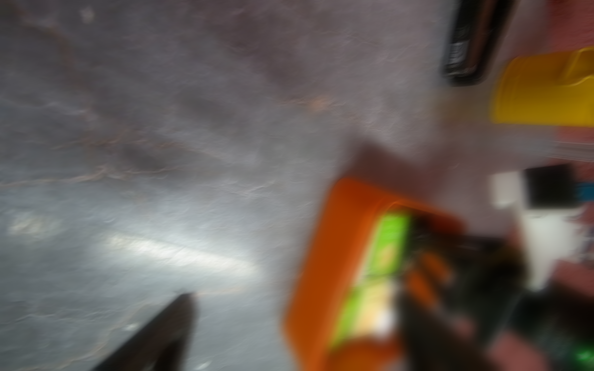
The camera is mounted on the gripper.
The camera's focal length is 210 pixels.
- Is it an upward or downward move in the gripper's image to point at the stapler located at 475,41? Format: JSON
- {"value": "up"}
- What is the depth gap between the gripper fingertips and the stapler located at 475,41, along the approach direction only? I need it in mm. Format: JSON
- {"value_mm": 196}
